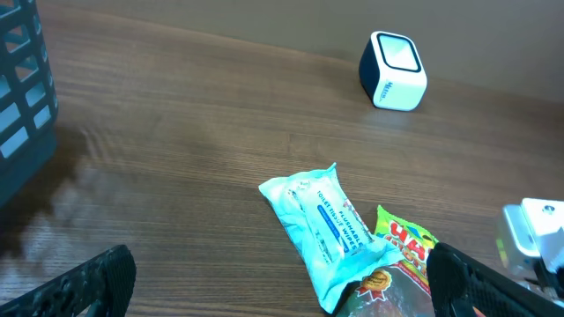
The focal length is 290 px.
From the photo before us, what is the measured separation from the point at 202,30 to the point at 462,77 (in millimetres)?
579

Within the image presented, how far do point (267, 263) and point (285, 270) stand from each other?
0.053 feet

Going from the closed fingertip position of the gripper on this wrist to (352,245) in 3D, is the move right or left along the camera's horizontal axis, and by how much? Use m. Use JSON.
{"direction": "right", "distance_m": 0.055}

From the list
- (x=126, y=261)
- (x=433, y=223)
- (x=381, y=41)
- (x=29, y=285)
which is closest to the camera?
(x=126, y=261)

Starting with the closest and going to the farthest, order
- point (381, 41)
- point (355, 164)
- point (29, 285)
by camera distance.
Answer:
point (29, 285)
point (355, 164)
point (381, 41)

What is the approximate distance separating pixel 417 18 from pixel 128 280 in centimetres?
64.3

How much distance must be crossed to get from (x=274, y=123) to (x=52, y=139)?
0.244 meters

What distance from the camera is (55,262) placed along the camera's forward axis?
0.210 meters

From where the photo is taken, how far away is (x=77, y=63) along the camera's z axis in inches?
15.71

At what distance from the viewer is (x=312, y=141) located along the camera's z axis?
1.256 feet

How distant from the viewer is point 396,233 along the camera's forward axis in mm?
268

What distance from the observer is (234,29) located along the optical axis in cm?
56.2

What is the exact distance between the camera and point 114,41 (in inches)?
18.30

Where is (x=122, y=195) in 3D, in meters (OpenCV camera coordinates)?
(-0.148, 0.033, 0.263)

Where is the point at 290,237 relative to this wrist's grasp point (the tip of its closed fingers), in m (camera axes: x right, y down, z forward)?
(0.008, 0.039, 0.172)

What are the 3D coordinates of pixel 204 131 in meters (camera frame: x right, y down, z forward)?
(-0.096, -0.034, 0.351)

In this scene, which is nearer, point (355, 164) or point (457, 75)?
point (355, 164)

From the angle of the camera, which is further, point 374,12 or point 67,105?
point 374,12

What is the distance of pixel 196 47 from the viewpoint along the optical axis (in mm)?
508

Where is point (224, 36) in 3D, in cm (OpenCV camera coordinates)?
(-11.7, -24.4, 56.7)

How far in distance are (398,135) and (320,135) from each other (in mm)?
133

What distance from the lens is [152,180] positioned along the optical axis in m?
0.282

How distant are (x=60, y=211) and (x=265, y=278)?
0.182 metres

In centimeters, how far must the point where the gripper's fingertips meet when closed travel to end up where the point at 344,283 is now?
14.1

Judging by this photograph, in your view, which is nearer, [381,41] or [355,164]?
[355,164]

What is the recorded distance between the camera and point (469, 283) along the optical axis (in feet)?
0.240

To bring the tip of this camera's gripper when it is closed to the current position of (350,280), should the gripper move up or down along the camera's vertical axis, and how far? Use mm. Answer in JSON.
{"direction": "down", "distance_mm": 57}
